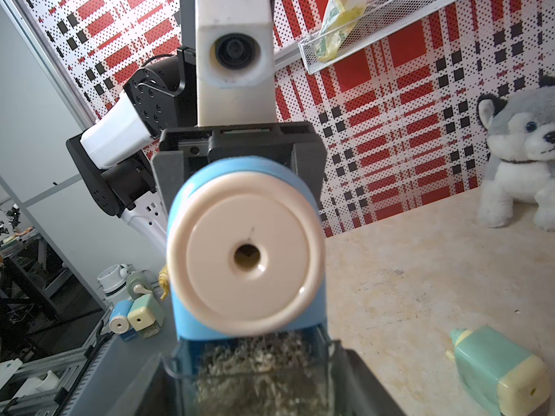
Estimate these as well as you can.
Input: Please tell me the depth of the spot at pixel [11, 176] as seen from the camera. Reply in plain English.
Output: The spot at pixel [11, 176] sits about 79.4 cm away.
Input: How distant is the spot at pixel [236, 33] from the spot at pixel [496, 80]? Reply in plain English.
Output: 75.3 cm or so.
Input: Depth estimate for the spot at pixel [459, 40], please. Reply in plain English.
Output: The spot at pixel [459, 40] sits about 63.4 cm away.
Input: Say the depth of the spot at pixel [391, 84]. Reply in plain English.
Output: Approximately 66.9 cm.
